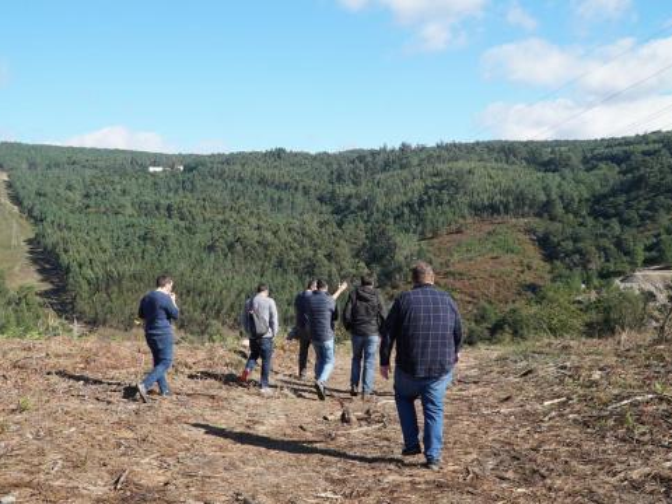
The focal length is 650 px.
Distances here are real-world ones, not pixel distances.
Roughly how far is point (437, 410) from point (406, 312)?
920 millimetres

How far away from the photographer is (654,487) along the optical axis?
5.09m

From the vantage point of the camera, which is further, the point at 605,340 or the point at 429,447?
the point at 605,340

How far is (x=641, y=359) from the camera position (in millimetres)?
9395

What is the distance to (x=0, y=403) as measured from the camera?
7.30 metres

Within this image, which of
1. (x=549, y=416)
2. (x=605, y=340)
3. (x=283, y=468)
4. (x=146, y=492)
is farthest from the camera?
(x=605, y=340)

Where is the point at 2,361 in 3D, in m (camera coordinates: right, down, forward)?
(-5.00, 1.65, 9.49)

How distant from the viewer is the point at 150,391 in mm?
8786

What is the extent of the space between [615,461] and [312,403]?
4326 millimetres

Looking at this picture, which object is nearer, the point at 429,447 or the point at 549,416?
the point at 429,447

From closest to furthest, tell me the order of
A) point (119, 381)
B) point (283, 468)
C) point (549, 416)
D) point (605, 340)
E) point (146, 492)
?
point (146, 492)
point (283, 468)
point (549, 416)
point (119, 381)
point (605, 340)

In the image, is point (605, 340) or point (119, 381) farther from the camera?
point (605, 340)

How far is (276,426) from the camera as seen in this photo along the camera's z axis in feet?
25.1

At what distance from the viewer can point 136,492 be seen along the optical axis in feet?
16.5

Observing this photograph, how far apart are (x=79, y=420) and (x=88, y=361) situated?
3452mm

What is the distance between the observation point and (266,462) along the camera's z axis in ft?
20.0

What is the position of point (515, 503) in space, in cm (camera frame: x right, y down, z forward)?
(136, 191, 496)

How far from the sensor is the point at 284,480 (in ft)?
18.3

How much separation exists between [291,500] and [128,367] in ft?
19.1

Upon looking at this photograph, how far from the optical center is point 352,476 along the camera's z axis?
18.7ft

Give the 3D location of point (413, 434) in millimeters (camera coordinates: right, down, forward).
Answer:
(723, 1708, 6070)

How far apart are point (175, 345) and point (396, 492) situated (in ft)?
27.7

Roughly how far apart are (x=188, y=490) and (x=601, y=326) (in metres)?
32.5
